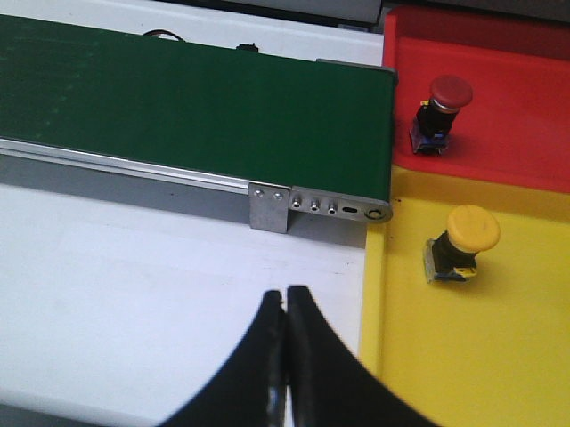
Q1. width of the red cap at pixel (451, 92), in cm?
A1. 3.6

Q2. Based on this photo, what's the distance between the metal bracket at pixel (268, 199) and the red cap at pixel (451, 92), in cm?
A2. 19.1

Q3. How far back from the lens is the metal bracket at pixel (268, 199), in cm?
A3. 35.5

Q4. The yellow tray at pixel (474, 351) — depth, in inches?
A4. 13.6

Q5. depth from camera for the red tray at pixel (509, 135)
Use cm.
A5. 47.1

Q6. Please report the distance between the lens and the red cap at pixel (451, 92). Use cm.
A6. 39.2

